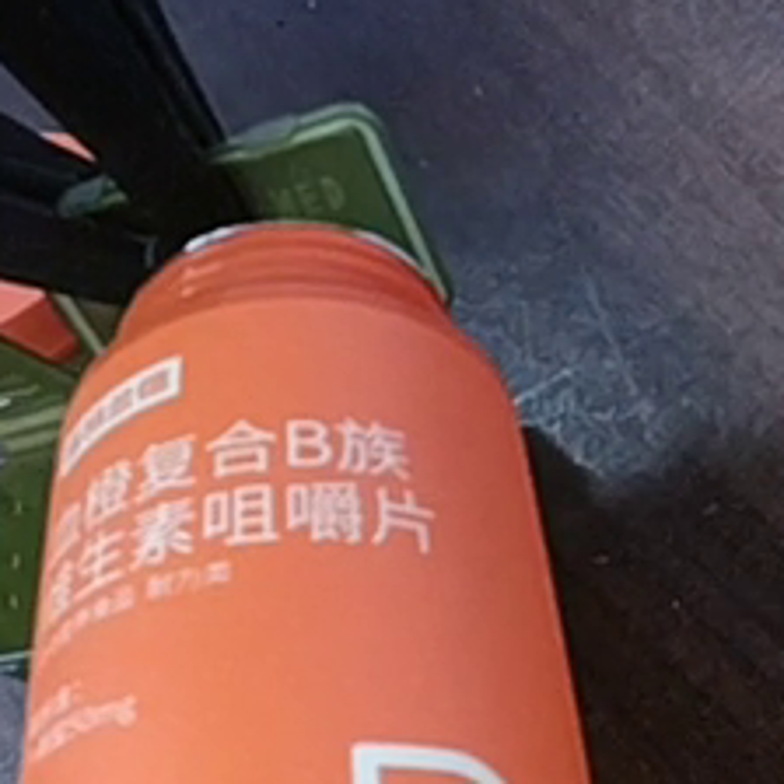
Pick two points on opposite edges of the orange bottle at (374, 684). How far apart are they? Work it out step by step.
True span ≈ 4.5 cm
Endpoints: (33, 684), (568, 684)
Span in the image = 568 − 33 = 535 px
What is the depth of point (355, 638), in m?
0.09
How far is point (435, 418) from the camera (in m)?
0.11
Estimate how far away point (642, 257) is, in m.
0.20
